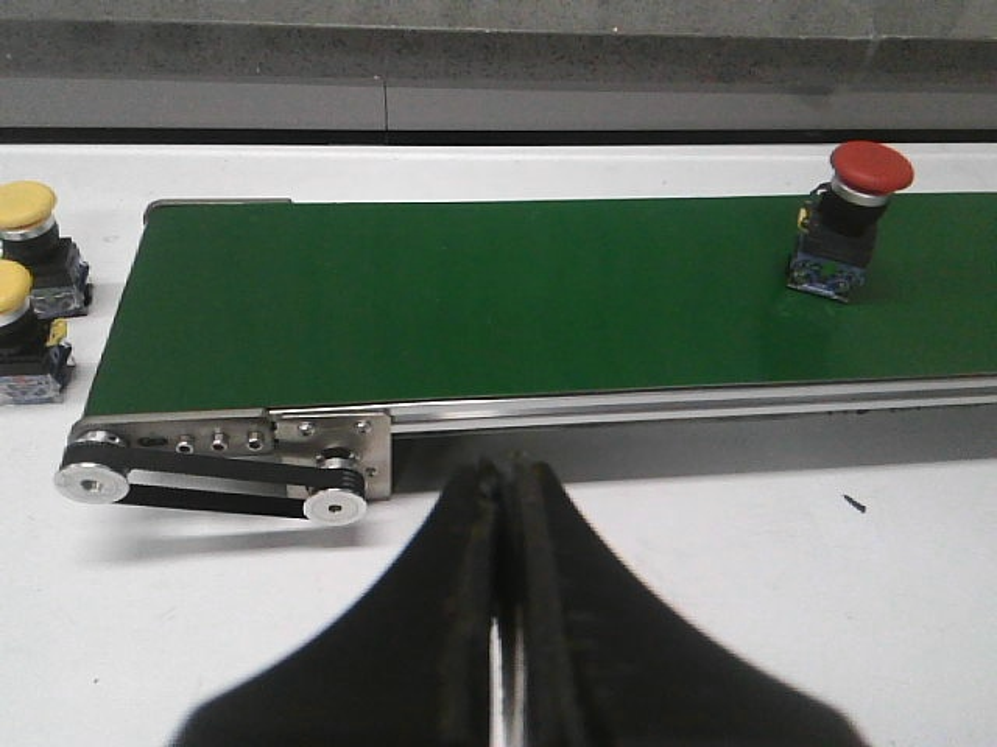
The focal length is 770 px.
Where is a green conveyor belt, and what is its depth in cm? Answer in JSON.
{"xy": [257, 304], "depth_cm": 38.0}
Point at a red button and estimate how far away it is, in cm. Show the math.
Location: (870, 167)
Edges: (834, 167), (912, 167)
Size in pixels = 912 - 834 = 78 px
Physical size ≈ 3.8 cm
Distance from the camera = focal length × physical size / size in pixels = 770 × 3.8 / 78 = 37.5 cm
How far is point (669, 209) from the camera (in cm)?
46.4
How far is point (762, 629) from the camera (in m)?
0.358
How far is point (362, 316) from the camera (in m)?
0.379
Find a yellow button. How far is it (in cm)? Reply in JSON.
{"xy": [25, 201], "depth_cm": 41.4}
